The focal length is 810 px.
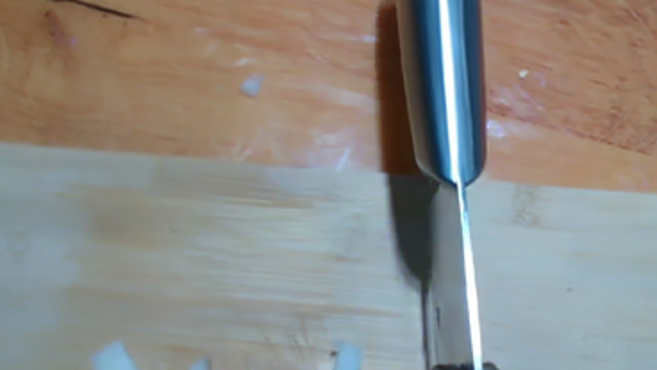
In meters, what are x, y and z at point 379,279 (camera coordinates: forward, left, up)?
(0.303, -0.019, -0.036)

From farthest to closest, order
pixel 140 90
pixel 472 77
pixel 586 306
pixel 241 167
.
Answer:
pixel 140 90, pixel 241 167, pixel 586 306, pixel 472 77

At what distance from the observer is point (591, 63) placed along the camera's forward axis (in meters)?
0.334

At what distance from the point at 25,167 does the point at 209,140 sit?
7.3 centimetres

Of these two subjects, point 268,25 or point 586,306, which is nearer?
point 586,306

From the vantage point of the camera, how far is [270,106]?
0.339 m

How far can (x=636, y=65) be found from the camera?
33.2cm

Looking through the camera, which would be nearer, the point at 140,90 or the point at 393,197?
the point at 393,197

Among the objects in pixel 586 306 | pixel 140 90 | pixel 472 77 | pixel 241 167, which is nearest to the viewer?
pixel 472 77

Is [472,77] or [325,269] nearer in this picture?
[472,77]

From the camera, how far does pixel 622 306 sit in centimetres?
29.4

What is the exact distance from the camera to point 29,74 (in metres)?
0.350

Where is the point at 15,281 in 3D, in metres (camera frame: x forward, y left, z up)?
(0.312, 0.121, -0.037)

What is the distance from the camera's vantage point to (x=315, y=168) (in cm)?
33.1

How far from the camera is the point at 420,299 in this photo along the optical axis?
30.0 cm

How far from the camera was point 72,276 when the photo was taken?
31.1 centimetres

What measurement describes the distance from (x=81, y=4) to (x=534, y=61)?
0.197 metres

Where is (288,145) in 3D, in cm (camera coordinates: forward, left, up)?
(33.5, 1.7, 1.6)

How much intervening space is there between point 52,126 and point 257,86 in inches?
3.50

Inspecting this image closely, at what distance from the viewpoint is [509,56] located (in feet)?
1.106

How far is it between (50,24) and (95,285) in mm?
122

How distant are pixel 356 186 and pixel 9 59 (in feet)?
0.538

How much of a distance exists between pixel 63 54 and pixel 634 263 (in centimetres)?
24.9
